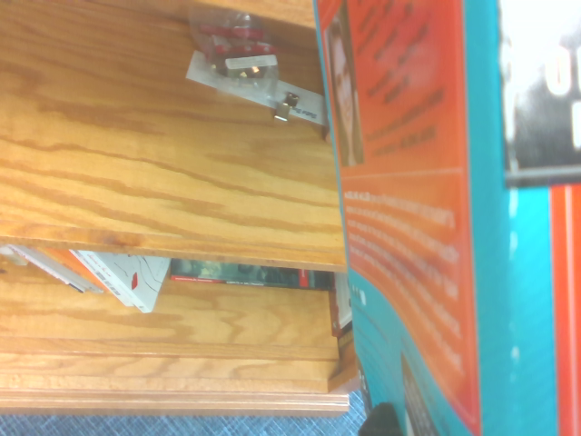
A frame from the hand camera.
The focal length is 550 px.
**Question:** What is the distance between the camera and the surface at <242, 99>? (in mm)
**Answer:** Roughly 710 mm from the viewpoint.

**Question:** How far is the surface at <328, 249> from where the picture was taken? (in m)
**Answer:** I'd estimate 0.648 m.

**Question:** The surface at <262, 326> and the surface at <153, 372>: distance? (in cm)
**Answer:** The distance is about 19.7 cm.

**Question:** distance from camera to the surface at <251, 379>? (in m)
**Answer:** Depth: 0.936 m.

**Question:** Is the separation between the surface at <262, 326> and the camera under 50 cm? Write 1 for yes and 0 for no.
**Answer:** 0

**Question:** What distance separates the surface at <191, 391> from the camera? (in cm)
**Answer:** Close to 89.8 cm.

